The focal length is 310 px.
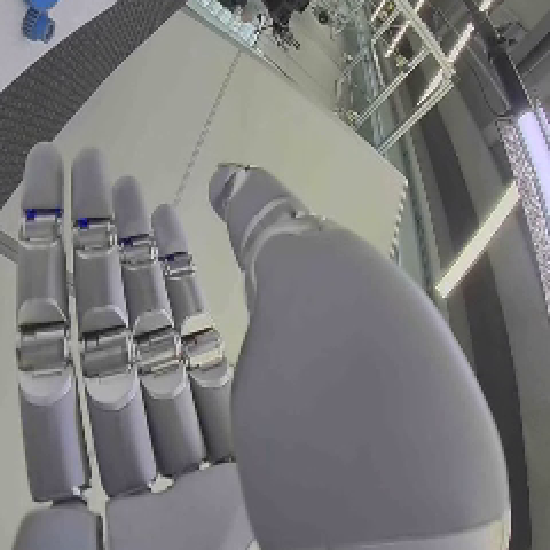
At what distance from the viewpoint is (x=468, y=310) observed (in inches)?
85.91

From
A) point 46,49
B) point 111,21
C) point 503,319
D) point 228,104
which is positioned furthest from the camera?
point 503,319

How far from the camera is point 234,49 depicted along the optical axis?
3.502 ft

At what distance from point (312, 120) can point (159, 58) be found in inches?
24.49

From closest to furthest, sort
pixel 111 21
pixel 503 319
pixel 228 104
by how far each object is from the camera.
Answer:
pixel 111 21, pixel 228 104, pixel 503 319

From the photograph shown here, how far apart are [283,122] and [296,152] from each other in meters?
0.11

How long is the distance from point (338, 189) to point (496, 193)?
1.75 m

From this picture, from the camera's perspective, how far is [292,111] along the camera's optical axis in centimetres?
116.4

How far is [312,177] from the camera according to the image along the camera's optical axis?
3.997 ft

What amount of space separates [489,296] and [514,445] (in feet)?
3.04

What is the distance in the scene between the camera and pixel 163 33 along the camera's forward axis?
97.3cm

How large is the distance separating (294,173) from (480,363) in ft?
6.01

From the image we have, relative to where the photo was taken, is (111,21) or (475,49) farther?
(475,49)

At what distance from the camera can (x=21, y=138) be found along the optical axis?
238 millimetres

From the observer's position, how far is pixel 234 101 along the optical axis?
1095 millimetres

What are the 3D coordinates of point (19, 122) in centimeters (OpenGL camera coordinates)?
(-24.0, 11.6, -22.0)

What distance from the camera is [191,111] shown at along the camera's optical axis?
1.04 metres

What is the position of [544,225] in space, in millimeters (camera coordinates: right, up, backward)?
(550, 81, -495)

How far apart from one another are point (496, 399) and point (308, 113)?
6.423 feet

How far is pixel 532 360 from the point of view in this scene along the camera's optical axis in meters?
1.69

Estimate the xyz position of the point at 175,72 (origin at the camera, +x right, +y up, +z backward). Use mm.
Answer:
(-359, 593, -1008)
